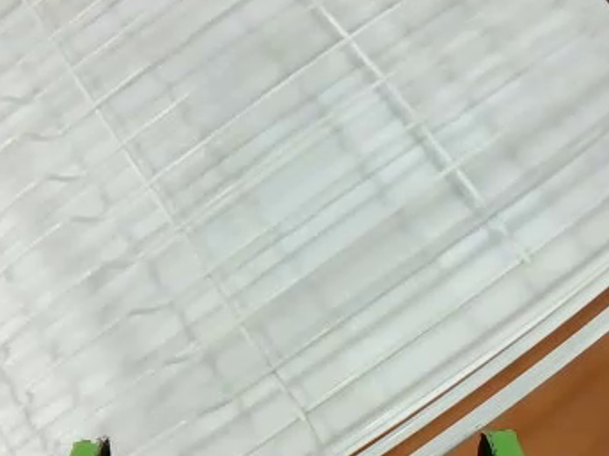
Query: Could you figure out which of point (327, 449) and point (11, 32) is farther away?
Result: point (11, 32)
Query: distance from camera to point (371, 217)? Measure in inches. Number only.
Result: 11.6
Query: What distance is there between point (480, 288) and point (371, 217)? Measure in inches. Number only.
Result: 2.3
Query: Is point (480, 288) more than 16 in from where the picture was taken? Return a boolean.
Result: false
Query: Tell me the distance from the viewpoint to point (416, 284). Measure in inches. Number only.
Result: 11.3
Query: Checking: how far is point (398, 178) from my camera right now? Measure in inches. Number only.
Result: 11.7
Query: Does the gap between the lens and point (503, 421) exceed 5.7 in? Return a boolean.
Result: true
